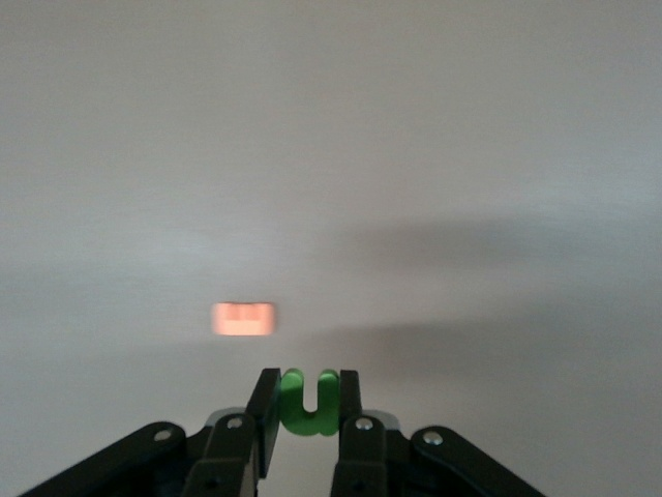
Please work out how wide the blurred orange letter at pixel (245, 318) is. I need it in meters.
Just about 0.020 m.
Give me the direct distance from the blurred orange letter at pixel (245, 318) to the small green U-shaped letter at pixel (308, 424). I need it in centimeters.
Close to 12.0 cm.
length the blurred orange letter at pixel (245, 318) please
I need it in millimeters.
Around 43 mm, longest side.
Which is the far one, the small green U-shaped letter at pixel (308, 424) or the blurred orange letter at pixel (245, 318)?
The blurred orange letter, it's more distant.
